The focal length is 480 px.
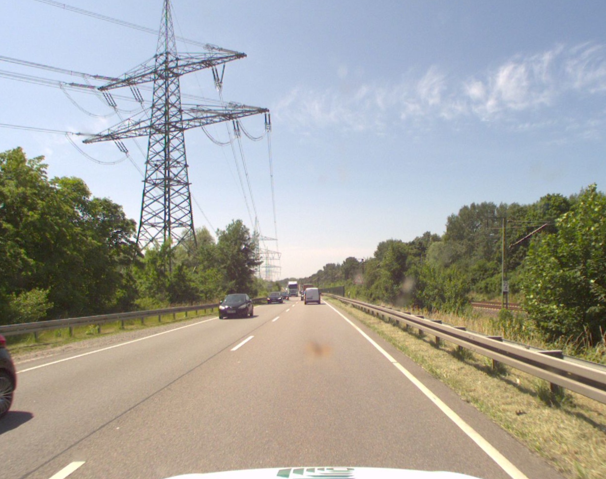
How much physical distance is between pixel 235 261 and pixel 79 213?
2723 centimetres

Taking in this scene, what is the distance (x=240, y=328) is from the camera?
19264 mm

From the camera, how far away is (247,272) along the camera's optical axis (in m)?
62.7

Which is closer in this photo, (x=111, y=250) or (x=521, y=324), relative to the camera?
(x=521, y=324)

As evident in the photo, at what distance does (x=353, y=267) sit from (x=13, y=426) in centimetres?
3222

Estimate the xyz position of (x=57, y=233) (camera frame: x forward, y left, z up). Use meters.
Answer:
(27.64, 14.04, 0.24)

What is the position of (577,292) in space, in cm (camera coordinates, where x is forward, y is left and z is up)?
(1207, -704, -137)

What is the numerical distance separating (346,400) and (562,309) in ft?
23.9

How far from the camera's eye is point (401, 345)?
11.7 m

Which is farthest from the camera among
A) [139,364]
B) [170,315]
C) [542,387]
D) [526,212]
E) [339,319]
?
[526,212]

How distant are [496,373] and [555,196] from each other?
239 ft

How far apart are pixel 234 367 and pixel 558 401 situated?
19.0 ft

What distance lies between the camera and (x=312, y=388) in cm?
710

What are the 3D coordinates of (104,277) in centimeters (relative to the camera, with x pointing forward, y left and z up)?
(3505, 1457, -282)

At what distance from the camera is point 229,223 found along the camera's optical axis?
208 ft

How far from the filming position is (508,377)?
280 inches

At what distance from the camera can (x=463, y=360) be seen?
9307 mm

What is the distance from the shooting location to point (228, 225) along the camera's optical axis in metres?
63.4

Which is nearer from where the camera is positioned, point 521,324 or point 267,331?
point 521,324

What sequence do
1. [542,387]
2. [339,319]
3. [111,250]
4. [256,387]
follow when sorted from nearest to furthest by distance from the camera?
[542,387] → [256,387] → [339,319] → [111,250]

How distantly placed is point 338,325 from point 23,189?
18802 millimetres

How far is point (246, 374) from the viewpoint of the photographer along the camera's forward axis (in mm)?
8389

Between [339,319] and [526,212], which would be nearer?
[339,319]
